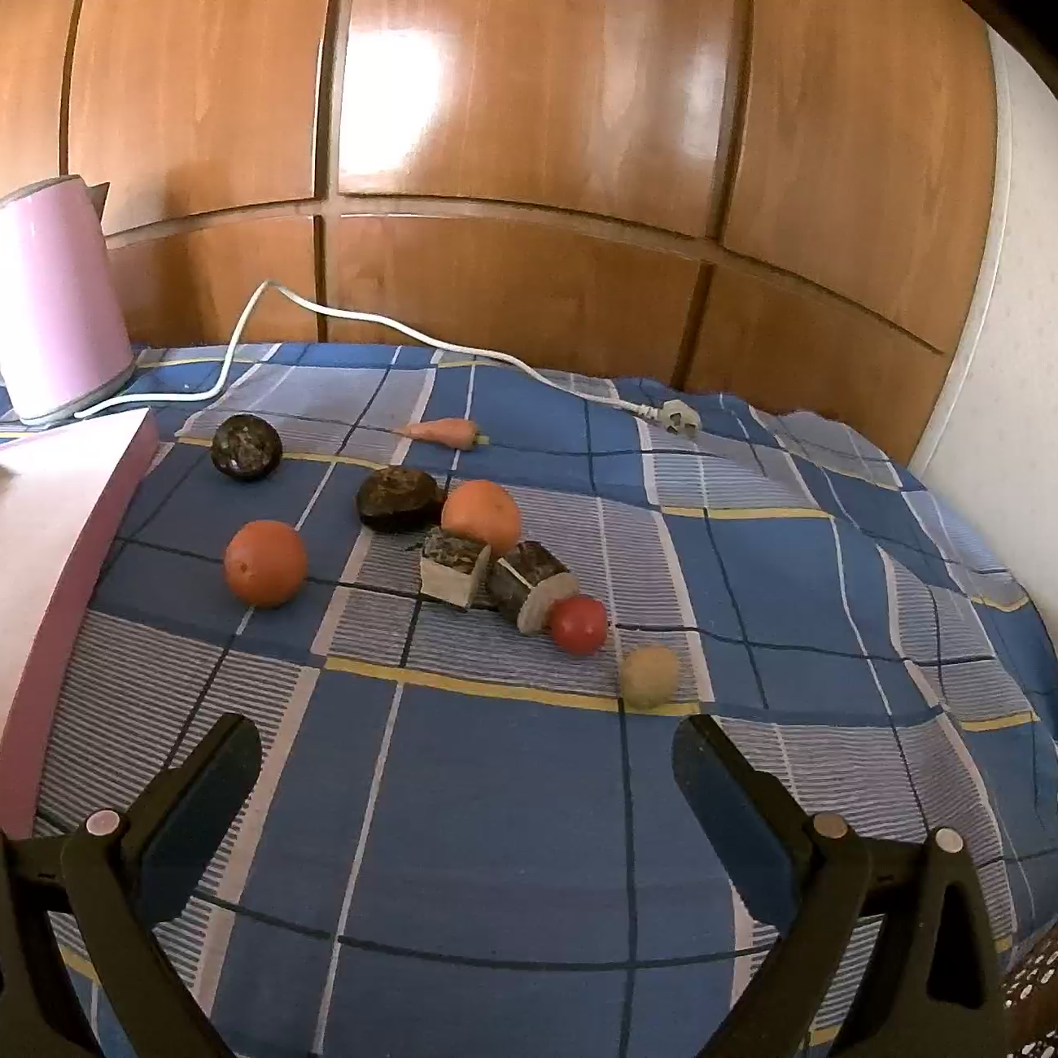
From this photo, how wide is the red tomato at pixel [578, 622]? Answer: To grasp the red tomato at pixel [578, 622], the gripper must open about 2.5 cm.
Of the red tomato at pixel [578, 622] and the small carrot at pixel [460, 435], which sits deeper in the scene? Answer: Checking the red tomato at pixel [578, 622] against the small carrot at pixel [460, 435], the farther from the camera turns out to be the small carrot.
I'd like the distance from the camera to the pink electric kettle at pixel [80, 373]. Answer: The pink electric kettle at pixel [80, 373] is at a depth of 33.5 cm.
